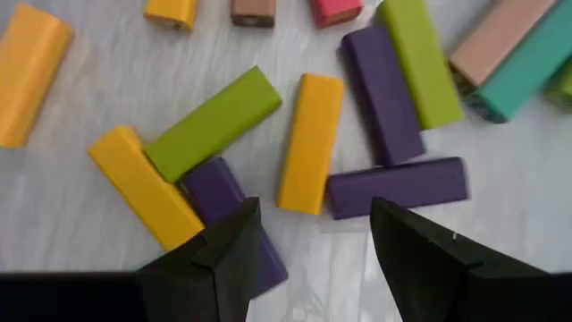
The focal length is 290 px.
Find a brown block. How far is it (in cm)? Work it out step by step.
Location: (253, 12)
Endpoints: (231, 13), (274, 13)
Span in the image = 274 - 231 = 43 px
Physical span ≈ 2.3 cm
Distance from the camera = focal length · physical span / span in the image = 290 · 2.3 / 43 = 15.5 cm
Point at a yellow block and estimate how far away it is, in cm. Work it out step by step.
Location: (159, 206)
Endpoints: (128, 201), (161, 176)
Span in the image = √((161 - 128)² + (201 - 176)²) = 41 px
Physical span ≈ 2.2 cm
Distance from the camera = focal length · physical span / span in the image = 290 · 2.2 / 41 = 15.6 cm
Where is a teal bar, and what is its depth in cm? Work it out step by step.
Location: (497, 99)
Endpoints: (516, 49), (548, 79)
Span in the image = √((548 - 516)² + (79 - 49)²) = 44 px
Physical span ≈ 2.4 cm
Distance from the camera = focal length · physical span / span in the image = 290 · 2.4 / 44 = 15.8 cm
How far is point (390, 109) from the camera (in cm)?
15.7
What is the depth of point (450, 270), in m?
0.06
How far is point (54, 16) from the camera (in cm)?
16.7
